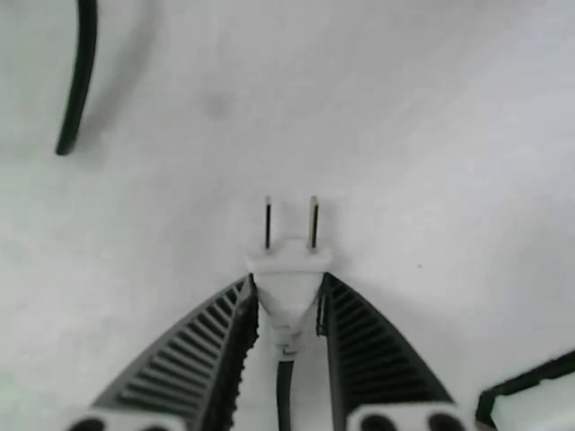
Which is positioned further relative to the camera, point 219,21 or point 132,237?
point 132,237

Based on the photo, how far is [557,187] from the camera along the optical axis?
114mm

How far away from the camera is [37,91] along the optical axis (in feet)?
0.366

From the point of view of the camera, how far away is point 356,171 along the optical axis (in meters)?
0.116

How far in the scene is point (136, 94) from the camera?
110 millimetres

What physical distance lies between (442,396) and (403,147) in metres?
0.063

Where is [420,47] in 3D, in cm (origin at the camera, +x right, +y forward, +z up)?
(3.3, 10.3, 4.3)

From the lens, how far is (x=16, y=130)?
11.6 centimetres

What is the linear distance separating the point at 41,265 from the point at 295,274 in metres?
0.083

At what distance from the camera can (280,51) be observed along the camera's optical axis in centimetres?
10.4

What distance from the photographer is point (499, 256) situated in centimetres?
12.3

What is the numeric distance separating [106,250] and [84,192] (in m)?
0.020

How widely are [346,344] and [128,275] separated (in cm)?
7.5

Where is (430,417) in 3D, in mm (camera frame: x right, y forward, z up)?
(26, 74, -37)

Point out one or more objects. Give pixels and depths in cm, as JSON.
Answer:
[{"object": "white two-prong plastic plug", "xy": [287, 262], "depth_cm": 11.9}]

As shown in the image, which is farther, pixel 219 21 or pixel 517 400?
pixel 517 400

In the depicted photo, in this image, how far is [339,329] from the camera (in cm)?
10.2

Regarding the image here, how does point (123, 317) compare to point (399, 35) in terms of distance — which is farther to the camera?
point (123, 317)
